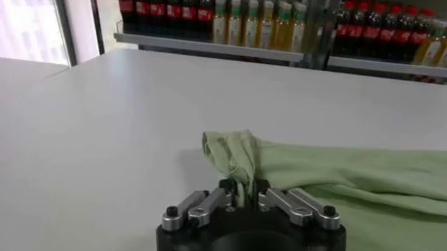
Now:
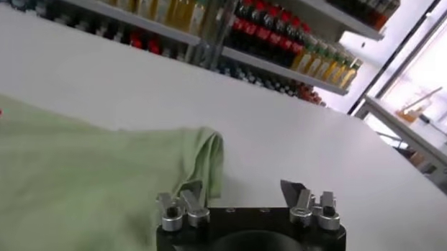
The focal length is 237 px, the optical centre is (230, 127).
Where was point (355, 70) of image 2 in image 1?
out of view
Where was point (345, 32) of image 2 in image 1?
out of view
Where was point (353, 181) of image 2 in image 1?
out of view
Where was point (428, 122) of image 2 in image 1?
out of view
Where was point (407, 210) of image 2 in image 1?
out of view
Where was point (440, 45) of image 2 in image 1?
out of view
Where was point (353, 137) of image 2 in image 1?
out of view
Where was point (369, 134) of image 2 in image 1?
out of view
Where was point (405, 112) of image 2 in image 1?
out of view
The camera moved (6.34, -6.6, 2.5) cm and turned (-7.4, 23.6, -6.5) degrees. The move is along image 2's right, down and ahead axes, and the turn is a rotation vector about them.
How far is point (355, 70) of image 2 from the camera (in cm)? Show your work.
Match in image 1: out of view, so can't triangulate
Depth: about 141.0 cm
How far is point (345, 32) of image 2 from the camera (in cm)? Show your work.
Match in image 1: out of view, so can't triangulate
Depth: about 164.0 cm
